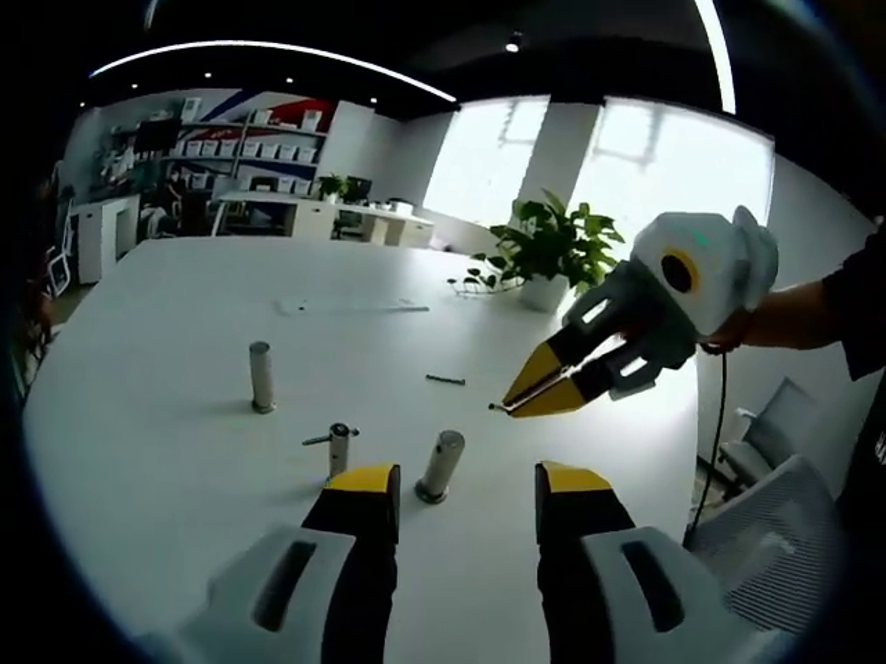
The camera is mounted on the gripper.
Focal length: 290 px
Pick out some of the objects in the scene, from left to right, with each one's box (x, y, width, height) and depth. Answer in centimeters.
- white desk: [212, 191, 221, 57]; 329.2 cm
- metal cylinder: [249, 342, 26, 72]; 21.5 cm
- computer monitor: [249, 176, 29, 16]; 333.4 cm
- white cabinet: [285, 201, 51, 40]; 231.2 cm
- green potted plant: [318, 174, 31, 29]; 266.9 cm
- metal cylinder: [328, 423, 24, 56]; 16.2 cm
- computer monitor: [342, 177, 30, 26]; 316.8 cm
- white cabinet: [396, 221, 37, 28]; 315.9 cm
- metal cylinder: [415, 430, 50, 74]; 20.0 cm
- green potted plant: [461, 190, 163, 121]; 74.9 cm

